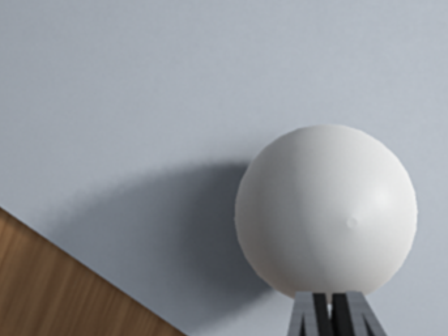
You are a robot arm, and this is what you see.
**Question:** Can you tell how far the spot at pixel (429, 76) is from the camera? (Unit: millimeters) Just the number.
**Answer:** 207

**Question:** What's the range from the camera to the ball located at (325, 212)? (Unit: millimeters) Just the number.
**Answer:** 154

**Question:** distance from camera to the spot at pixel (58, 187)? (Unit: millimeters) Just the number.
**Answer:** 194

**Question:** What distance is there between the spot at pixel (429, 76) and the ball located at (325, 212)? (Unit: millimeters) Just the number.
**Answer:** 77

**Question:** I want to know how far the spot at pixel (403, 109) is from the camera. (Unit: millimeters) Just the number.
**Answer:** 206

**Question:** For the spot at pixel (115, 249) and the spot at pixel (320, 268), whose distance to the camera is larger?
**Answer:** spot at pixel (115, 249)

